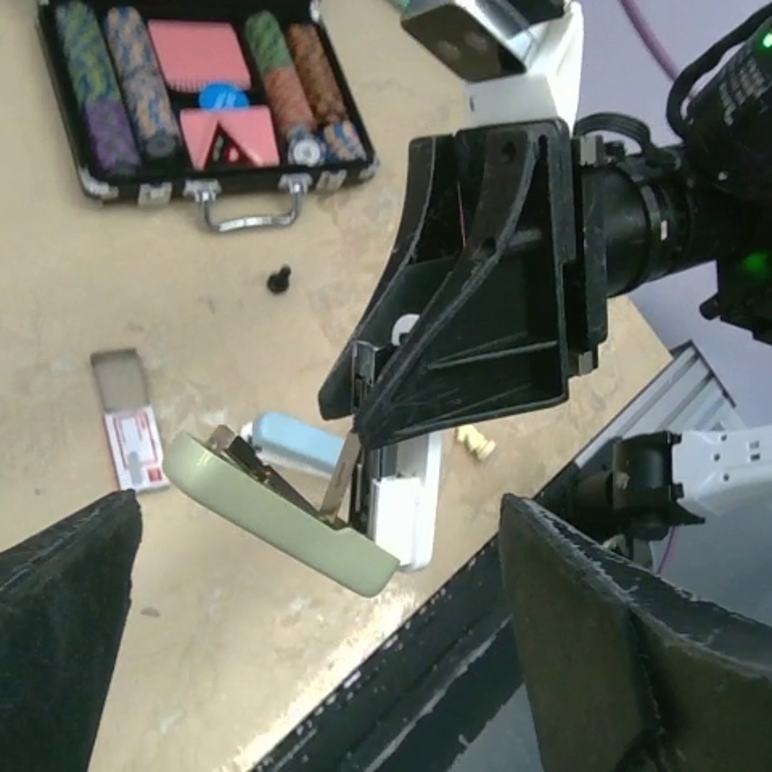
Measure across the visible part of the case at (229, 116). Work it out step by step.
True size: about 29.7 cm
Edge pixels: (63, 116), (361, 116)
Size in pixels = 361 - 63 = 298 px
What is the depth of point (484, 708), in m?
0.602
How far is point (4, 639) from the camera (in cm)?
8.7
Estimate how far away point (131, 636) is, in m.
0.517
